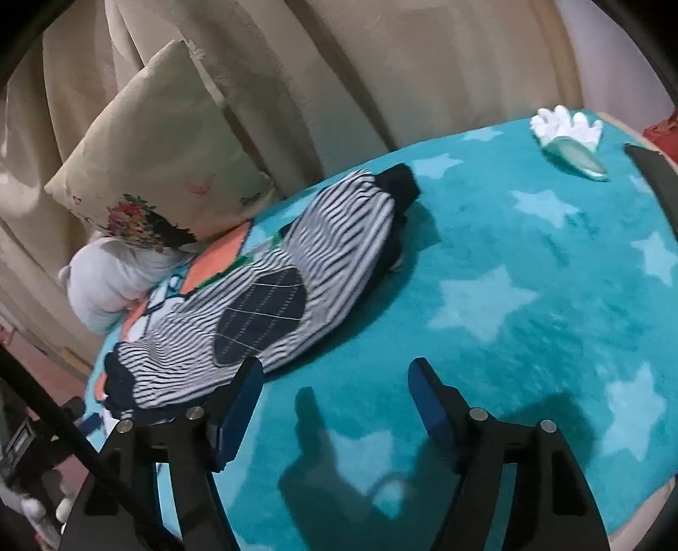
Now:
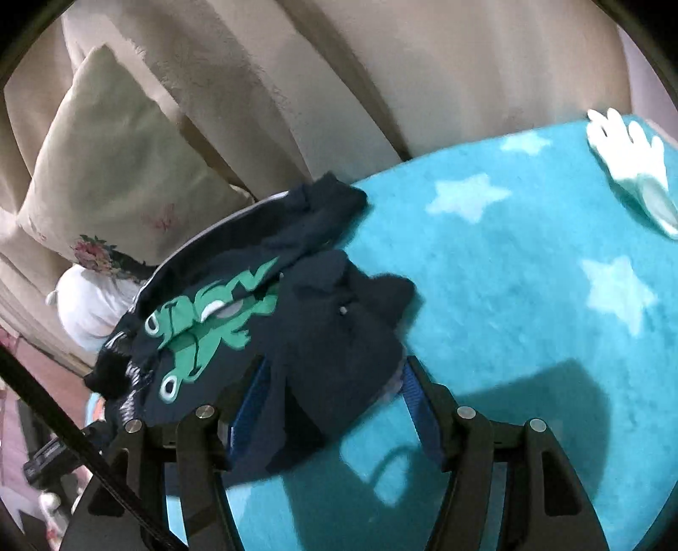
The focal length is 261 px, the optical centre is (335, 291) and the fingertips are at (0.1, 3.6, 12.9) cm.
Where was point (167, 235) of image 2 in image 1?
[203, 200]
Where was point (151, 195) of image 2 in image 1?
[197, 164]
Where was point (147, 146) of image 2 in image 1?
[201, 124]
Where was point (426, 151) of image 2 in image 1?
[408, 144]
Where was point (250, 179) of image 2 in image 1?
[273, 164]
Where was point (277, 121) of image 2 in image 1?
[298, 122]
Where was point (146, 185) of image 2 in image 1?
[194, 155]
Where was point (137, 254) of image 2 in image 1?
[172, 217]
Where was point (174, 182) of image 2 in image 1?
[217, 157]
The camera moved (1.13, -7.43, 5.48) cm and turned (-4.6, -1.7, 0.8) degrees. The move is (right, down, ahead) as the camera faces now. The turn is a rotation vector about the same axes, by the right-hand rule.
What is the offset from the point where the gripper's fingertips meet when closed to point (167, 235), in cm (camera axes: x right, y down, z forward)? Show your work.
Same point in image 1: (203, 200)
Lens distortion: too large to triangulate
Depth ≈ 21.8 cm
Right of the camera ≈ -16.9 cm
Down from the camera ≈ -5.6 cm
From the fingertips = (right, down, depth) − fingertips = (-16.9, -5.6, 21.8) − (0.1, 3.6, 12.9) = (-17.0, -9.2, 8.9) cm
Would the fingertips close on that exact spot? no
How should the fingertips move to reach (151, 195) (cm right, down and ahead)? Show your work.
Same point in image 1: (197, 164)
Lens distortion: too large to triangulate
Depth ≈ 17.6 cm
Right of the camera ≈ -16.2 cm
Down from the camera ≈ -8.4 cm
From the fingertips = (right, down, depth) − fingertips = (-16.2, -8.4, 17.6) − (0.1, 3.6, 12.9) = (-16.3, -12.0, 4.7) cm
Would the fingertips close on that exact spot? no
